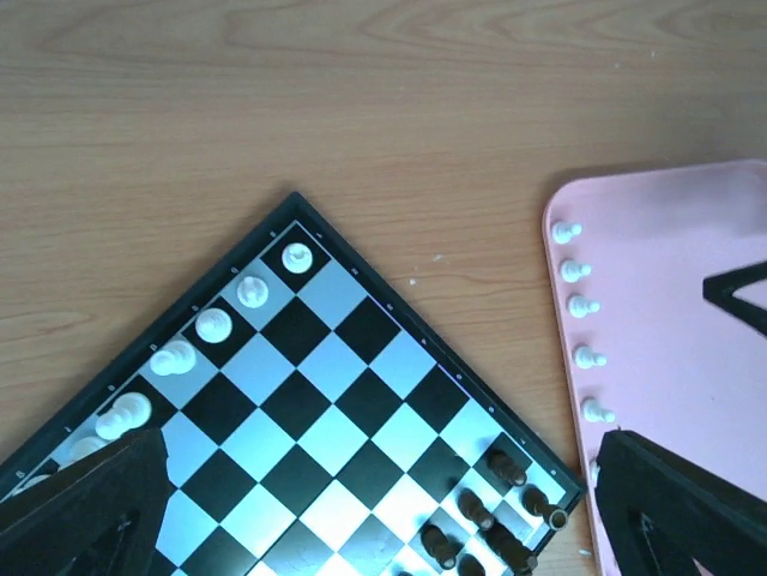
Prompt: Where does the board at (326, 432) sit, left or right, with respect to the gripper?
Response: left

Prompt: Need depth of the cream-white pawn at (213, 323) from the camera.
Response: 10.6 inches

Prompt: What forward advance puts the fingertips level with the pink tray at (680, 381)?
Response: 8.8 inches

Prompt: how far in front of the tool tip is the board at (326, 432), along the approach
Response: 6.0 inches

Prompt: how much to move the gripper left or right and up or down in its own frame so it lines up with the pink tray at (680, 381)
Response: right by 9.0 inches, down by 5.6 inches

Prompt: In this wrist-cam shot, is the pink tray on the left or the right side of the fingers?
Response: right

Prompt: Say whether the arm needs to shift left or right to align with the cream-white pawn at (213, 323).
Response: left

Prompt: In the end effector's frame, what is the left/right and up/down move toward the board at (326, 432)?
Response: left by 1.3 inches, down by 5.0 inches

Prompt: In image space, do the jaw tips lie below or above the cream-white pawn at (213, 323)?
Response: below

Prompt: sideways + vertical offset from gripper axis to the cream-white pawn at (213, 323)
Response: left by 3.8 inches, down by 2.3 inches

